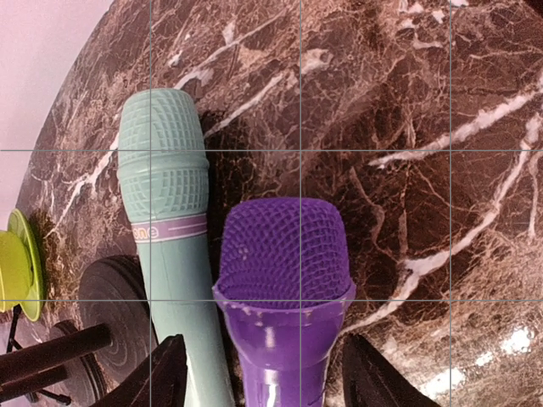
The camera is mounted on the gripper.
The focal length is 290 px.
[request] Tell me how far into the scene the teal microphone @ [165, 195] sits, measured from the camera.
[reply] 0.117 m
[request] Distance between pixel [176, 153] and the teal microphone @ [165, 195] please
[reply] 0.018 m
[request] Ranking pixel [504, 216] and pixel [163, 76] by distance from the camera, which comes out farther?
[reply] pixel [163, 76]
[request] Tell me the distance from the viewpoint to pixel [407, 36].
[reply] 0.102 m
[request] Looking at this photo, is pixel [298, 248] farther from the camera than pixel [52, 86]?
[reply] no
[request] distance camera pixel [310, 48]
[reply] 0.124 m
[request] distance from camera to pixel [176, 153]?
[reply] 0.119 m
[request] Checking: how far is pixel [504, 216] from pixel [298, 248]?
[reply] 0.085 m
